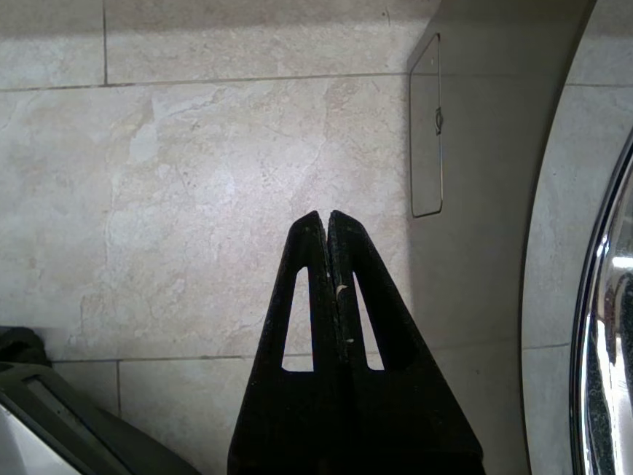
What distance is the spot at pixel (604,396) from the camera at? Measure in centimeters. around 21 cm
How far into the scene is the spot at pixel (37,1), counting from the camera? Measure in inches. around 22 in
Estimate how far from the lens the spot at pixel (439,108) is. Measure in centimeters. around 43 cm
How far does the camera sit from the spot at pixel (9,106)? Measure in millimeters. around 552 mm
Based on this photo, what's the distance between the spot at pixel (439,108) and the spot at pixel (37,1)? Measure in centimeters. around 49 cm
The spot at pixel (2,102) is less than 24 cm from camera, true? no
